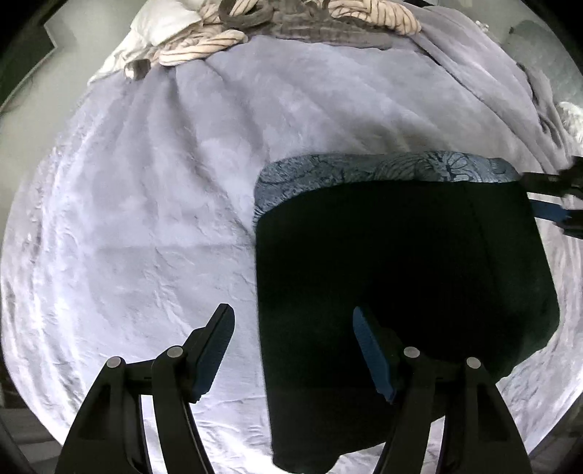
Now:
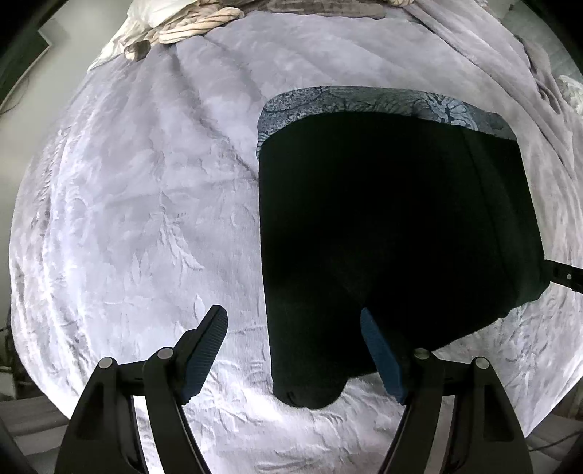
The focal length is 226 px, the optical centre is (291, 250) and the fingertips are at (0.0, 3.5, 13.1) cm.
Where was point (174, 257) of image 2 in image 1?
[170, 324]
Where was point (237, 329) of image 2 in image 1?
[236, 398]
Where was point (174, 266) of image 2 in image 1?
[170, 332]
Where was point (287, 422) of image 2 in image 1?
out of view
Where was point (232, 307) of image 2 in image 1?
[231, 378]
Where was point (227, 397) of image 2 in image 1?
[226, 454]
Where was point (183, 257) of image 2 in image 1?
[180, 325]
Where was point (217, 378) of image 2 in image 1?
[216, 438]
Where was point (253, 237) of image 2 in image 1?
[252, 311]
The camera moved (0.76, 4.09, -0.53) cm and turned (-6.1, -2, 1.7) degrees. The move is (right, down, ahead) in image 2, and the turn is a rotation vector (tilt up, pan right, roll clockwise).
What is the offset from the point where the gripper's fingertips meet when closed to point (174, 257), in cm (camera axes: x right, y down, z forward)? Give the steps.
In image 1: (170, 324)
Lens distortion: too large to triangulate
Depth: about 18.5 cm
Right of the camera: about -10.6 cm
Down from the camera: about 0.7 cm
From the fingertips = (right, down, depth) - fingertips = (-10.6, 0.7, 18.5) - (0.0, 3.5, 13.1) = (-10.6, -2.8, 5.4) cm
Between the fingers? no
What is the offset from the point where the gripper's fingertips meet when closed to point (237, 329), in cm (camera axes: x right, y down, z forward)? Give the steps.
In image 1: (236, 398)
Lens distortion: too large to triangulate
Depth: about 16.6 cm
Right of the camera: about -4.2 cm
Down from the camera: about 6.2 cm
From the fingertips = (right, down, depth) - fingertips = (-4.2, 6.2, 16.6) - (0.0, 3.5, 13.1) = (-4.2, 2.7, 3.5) cm
Between the fingers? no
